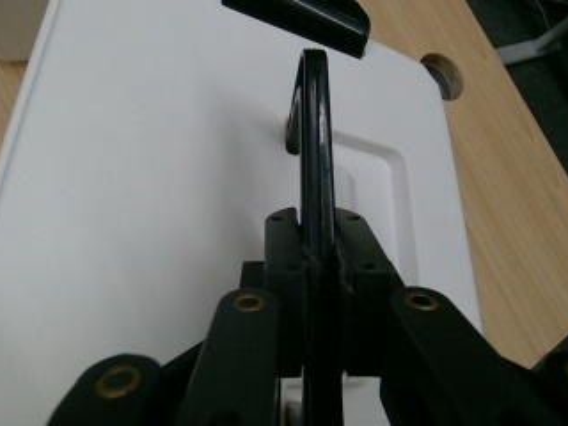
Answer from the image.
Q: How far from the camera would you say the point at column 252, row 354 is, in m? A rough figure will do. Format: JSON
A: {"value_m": 0.06}
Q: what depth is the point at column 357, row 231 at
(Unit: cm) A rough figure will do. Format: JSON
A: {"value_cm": 9}
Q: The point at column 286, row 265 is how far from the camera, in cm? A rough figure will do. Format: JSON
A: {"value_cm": 8}
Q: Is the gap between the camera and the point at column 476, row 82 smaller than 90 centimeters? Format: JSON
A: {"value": true}
